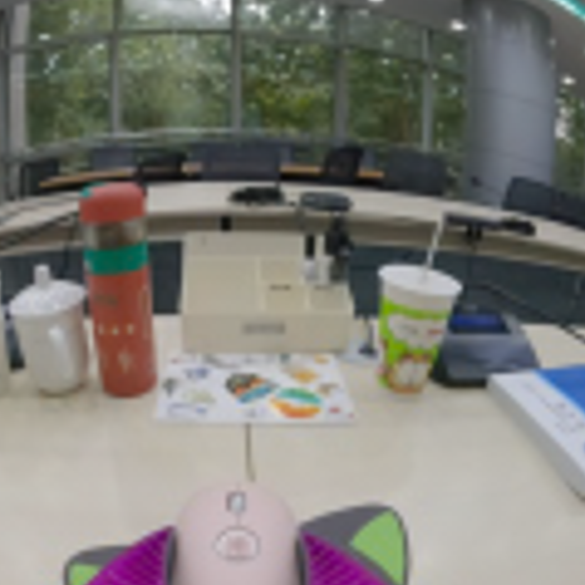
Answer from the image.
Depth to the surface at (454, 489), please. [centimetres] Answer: 33.6 centimetres.
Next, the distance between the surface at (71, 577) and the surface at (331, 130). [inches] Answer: 214.5 inches.
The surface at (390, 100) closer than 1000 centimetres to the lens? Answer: Yes.
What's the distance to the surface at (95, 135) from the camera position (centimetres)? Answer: 443.0 centimetres.
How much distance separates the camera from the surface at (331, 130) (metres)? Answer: 5.134 metres.
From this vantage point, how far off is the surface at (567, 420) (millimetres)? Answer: 403 millimetres.
